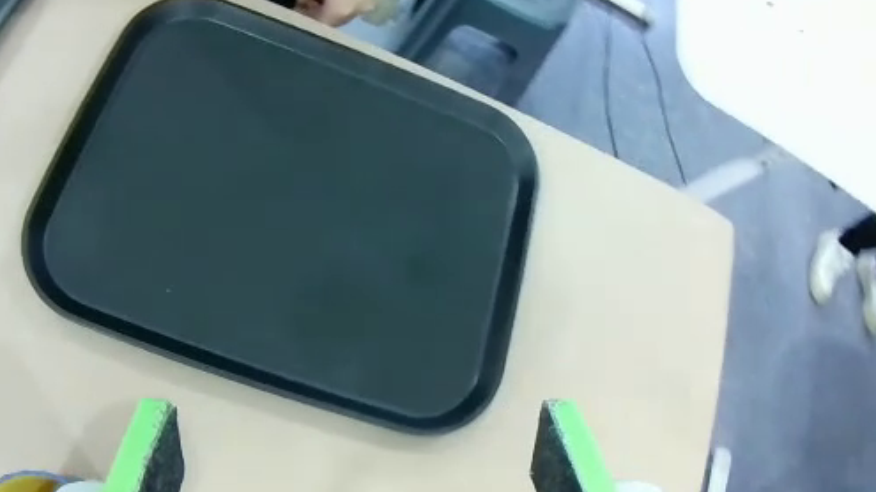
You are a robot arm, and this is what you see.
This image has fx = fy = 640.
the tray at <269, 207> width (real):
0.346 m
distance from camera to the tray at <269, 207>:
0.446 m
